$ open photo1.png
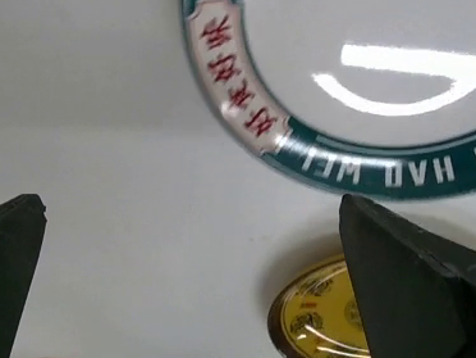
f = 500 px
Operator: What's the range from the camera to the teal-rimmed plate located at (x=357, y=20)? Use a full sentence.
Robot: The teal-rimmed plate located at (x=357, y=20) sits 20.5 cm from the camera.
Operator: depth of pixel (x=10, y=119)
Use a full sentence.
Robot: From where the picture was taken, pixel (x=10, y=119) is about 25.7 cm away.
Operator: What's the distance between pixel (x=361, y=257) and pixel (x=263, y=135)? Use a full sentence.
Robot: Measured point to point, pixel (x=361, y=257) and pixel (x=263, y=135) are 10.3 cm apart.
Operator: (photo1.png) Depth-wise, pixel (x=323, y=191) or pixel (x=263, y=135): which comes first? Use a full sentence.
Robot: Between pixel (x=323, y=191) and pixel (x=263, y=135), the one that comes first in depth is pixel (x=263, y=135).
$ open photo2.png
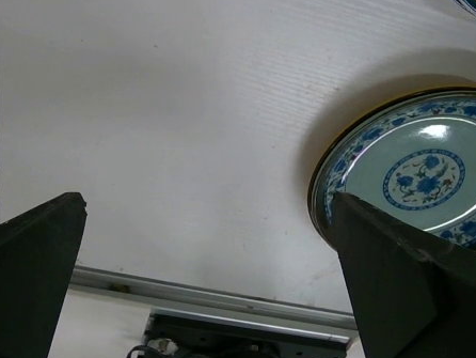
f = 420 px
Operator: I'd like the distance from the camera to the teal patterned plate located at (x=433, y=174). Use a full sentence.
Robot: The distance from the camera to the teal patterned plate located at (x=433, y=174) is 28.2 cm.
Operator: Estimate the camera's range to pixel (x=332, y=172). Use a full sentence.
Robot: Relative to the camera, pixel (x=332, y=172) sits at a depth of 27.1 cm.
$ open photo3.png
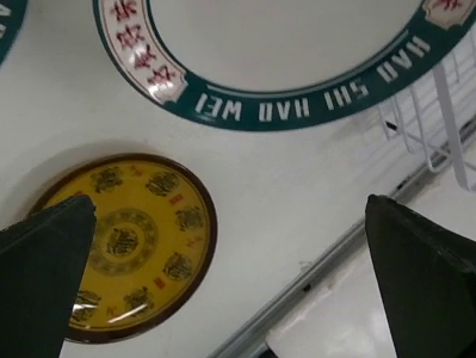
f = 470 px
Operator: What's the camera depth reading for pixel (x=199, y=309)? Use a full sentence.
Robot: From the lens, pixel (x=199, y=309) is about 41.6 cm away.
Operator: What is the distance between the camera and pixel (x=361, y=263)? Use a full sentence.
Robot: In this image, the depth of pixel (x=361, y=263) is roughly 50.8 cm.
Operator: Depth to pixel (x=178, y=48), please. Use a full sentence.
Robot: Looking through the camera, pixel (x=178, y=48) is about 22.0 cm away.
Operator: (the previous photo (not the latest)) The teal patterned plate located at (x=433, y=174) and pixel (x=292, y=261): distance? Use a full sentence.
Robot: The Euclidean distance from the teal patterned plate located at (x=433, y=174) to pixel (x=292, y=261) measures 12.8 cm.
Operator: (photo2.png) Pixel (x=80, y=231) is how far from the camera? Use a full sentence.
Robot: Pixel (x=80, y=231) sits 15.0 cm from the camera.
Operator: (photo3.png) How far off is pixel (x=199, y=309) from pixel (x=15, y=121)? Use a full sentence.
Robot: The direct distance between pixel (x=15, y=121) and pixel (x=199, y=309) works out to 22.4 cm.
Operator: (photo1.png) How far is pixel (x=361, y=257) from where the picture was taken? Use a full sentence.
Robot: Pixel (x=361, y=257) appears at a camera distance of 13.4 cm.
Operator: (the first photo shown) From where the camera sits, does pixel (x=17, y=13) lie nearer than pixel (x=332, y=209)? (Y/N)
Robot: Y
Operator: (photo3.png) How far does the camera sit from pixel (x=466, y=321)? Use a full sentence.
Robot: The camera is separated from pixel (x=466, y=321) by 8.5 cm.
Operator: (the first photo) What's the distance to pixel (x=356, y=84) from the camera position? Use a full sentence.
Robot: From the look of it, pixel (x=356, y=84) is 22.4 cm from the camera.
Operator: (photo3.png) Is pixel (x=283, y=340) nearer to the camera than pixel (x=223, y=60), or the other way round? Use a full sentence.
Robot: Weighing pixel (x=223, y=60) against pixel (x=283, y=340) for camera distance, the nearer is pixel (x=223, y=60).
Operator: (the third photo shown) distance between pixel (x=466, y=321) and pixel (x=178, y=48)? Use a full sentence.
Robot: In the real scene, pixel (x=466, y=321) and pixel (x=178, y=48) are separated by 17.6 cm, point to point.
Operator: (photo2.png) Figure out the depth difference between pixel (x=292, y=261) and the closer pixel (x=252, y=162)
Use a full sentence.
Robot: From the camera, pixel (x=292, y=261) is more distant than pixel (x=252, y=162) by 6.6 cm.
